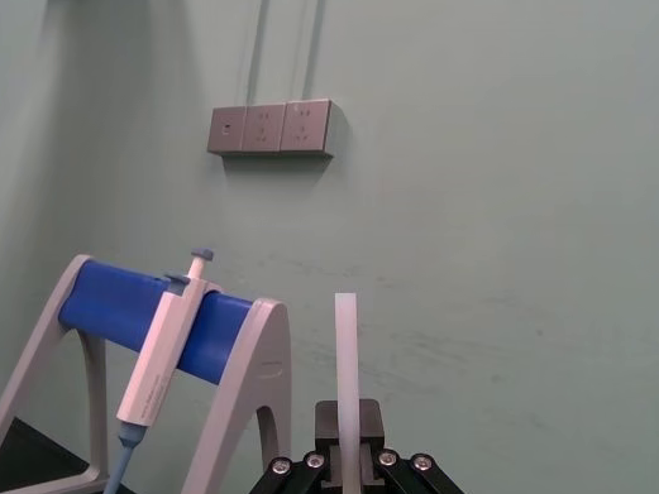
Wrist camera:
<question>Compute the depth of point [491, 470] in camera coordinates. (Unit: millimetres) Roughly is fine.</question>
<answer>It's about 649 millimetres away.</answer>
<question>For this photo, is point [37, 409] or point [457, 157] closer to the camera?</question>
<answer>Point [457, 157] is the nearer one.</answer>
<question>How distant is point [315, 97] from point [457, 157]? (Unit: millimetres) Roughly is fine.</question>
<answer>They're about 282 millimetres apart.</answer>
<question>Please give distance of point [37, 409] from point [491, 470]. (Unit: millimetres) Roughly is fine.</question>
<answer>~1058 millimetres</answer>
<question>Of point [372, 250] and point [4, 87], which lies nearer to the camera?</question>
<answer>It's point [372, 250].</answer>
